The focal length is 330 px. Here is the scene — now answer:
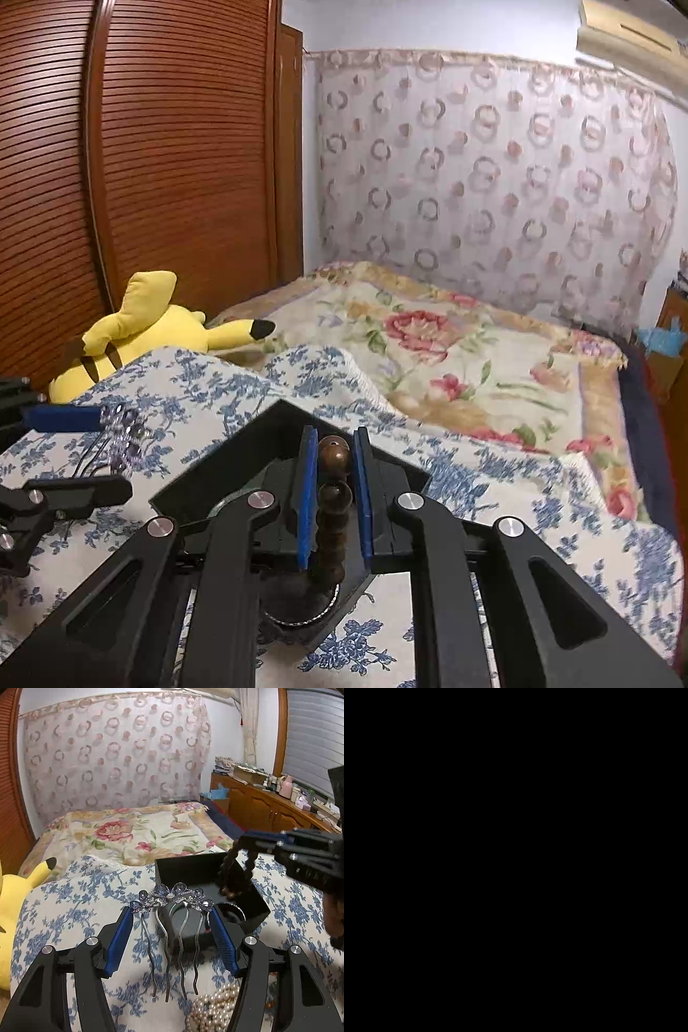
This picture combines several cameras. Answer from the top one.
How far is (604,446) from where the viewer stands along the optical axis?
0.57 m

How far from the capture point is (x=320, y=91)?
1.72 meters

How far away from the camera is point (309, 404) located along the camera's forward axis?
32.8 cm

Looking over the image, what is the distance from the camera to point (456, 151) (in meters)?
1.57

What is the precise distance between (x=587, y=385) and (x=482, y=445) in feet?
1.93

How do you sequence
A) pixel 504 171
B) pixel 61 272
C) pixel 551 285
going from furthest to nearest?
pixel 551 285 > pixel 504 171 > pixel 61 272

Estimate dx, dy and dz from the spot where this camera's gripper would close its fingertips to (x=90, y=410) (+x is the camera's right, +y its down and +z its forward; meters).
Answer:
(-0.147, -0.004, 0.020)

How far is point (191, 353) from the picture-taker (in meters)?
0.40

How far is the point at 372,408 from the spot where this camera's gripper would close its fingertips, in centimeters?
53.7

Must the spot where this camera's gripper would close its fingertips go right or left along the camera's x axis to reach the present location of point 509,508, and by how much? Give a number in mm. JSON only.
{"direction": "right", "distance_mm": 136}

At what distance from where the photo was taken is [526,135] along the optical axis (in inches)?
51.85

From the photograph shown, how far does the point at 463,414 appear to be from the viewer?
698 mm

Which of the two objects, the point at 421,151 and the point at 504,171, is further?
the point at 421,151

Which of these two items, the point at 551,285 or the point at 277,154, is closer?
the point at 277,154

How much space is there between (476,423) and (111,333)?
2.590 feet

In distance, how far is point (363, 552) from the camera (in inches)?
2.61

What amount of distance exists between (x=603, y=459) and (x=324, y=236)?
2131 mm

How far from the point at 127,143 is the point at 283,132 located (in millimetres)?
684

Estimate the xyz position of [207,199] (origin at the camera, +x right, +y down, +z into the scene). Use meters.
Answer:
(-0.441, -0.477, 0.924)

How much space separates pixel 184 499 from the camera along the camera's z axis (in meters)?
0.18

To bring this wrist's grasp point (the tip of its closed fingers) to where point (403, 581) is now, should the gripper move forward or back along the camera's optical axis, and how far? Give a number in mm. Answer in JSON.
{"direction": "forward", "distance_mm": 43}

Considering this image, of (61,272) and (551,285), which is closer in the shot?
(61,272)

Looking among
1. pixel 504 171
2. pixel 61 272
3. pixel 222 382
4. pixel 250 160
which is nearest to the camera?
pixel 222 382

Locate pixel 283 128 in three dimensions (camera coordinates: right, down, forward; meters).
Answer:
(-0.240, -0.881, 1.102)

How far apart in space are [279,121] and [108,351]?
1.05 metres

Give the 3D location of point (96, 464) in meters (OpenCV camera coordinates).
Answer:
(-0.240, 0.115, 0.233)

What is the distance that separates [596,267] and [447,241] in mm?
929
